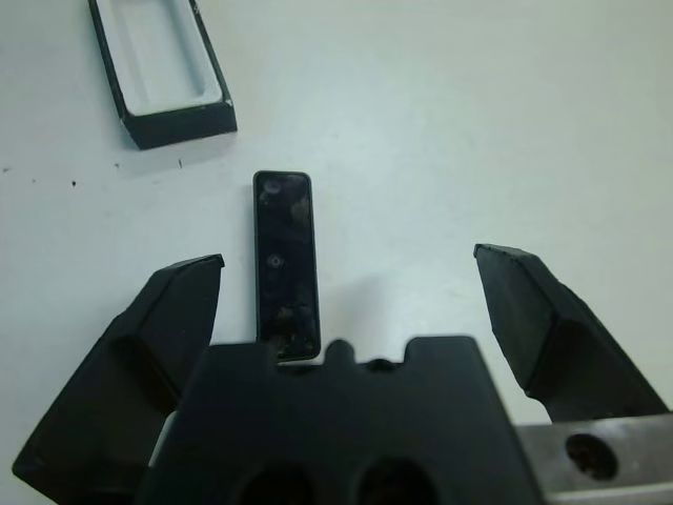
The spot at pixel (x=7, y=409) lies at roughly 13.8 cm from the camera.
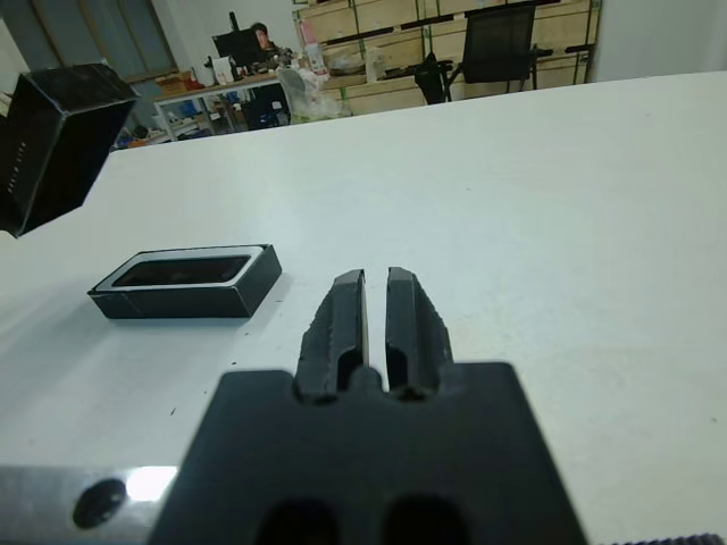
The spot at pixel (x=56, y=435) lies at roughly 15.9 cm from the camera.
